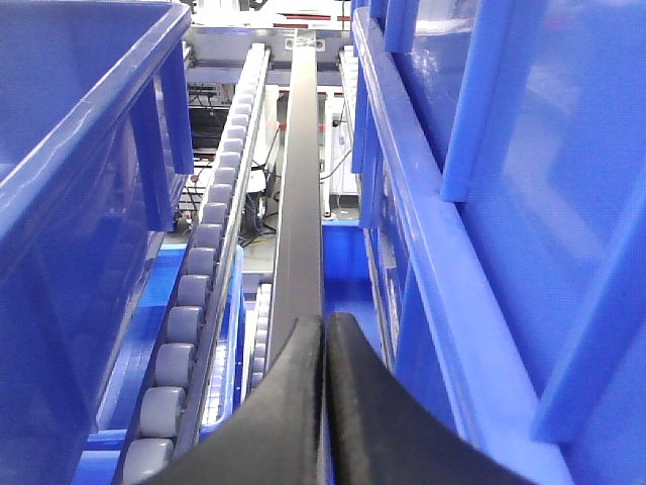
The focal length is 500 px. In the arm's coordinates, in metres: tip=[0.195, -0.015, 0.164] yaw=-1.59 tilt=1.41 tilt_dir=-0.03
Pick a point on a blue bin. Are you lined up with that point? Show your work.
Blue bin: pixel (95, 130)
Going straight down, the gripper lands at: (322, 365)
Error right in the picture: about -0.108 m
Error up in the picture: about 0.143 m
Picture right, in the arm's axes = (cos(yaw), sin(yaw)) = (cos(-1.59), sin(-1.59)) = (-0.019, -1.000)
Picture up, in the arm's axes = (-sin(yaw), cos(yaw)) = (1.000, -0.019)
Move = error right * picture right + error up * picture up = -0.108 * (-0.019, -1.000) + 0.143 * (1.000, -0.019) = (0.145, 0.105) m
New position = tip + move = (0.195, -0.015) + (0.145, 0.105) = (0.340, 0.090) m
Distance to move = sqrt(0.145^2 + 0.105^2) = 0.179 m
Lined up (within 0.02 m)? 0.179 >= 0.02, so no
